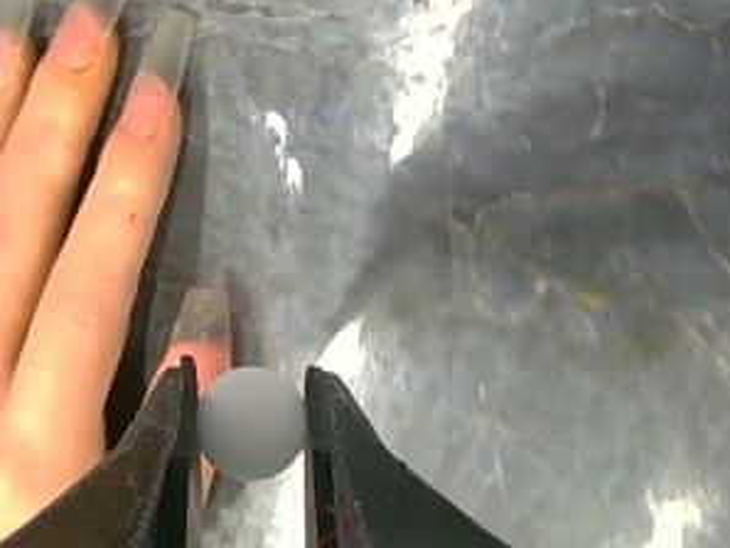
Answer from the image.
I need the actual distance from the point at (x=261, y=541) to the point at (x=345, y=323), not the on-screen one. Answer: About 73 millimeters
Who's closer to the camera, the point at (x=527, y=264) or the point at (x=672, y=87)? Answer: The point at (x=672, y=87)
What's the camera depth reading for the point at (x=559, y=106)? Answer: About 141 millimeters
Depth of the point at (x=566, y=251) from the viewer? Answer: About 151 millimeters
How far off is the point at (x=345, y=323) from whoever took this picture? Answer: About 178 millimeters
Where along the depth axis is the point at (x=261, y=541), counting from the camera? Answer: About 223 millimeters
